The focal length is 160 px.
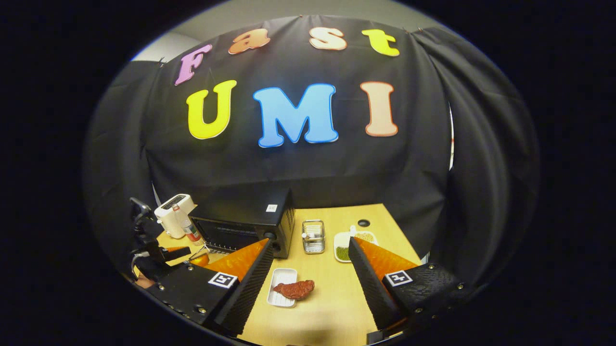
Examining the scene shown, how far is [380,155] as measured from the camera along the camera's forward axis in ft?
2.092

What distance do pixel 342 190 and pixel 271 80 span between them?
0.649m

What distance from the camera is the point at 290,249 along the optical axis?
0.493 m

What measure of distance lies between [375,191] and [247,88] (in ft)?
2.670

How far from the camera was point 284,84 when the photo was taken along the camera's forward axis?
0.536 metres

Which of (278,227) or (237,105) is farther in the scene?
(237,105)

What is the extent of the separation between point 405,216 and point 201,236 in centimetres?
94.2

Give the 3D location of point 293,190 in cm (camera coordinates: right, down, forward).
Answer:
(-7.2, 7.2, 70.4)

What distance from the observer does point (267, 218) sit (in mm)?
395

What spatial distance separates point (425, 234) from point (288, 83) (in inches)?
44.54

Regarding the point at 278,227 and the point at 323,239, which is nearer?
the point at 278,227

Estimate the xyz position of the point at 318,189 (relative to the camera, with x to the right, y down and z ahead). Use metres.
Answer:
(0.045, 0.066, 0.701)

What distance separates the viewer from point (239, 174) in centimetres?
67.4

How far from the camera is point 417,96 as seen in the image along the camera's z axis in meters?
0.504

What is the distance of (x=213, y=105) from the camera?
1.804ft

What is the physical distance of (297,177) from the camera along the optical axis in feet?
2.238

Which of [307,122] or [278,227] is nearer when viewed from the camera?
[278,227]

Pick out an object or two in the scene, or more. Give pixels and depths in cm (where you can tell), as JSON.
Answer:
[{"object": "meat", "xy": [295, 289], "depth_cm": 27.4}, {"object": "wire basket", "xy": [313, 236]}, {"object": "oven", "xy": [245, 211], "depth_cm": 42.9}]
